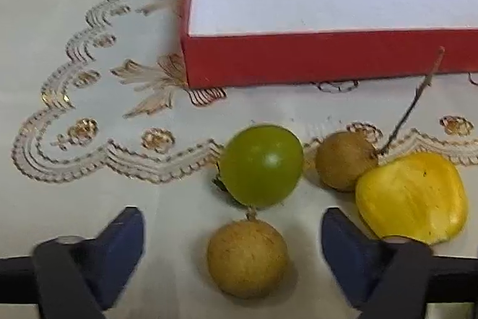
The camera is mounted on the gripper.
Which has more distance from the camera: the green fruit at <262, 159> or the red tray at <330, 5>?
Answer: The red tray.
Is the green fruit at <262, 159>'s width under 80 mm? Reply YES or NO.
Answer: YES.
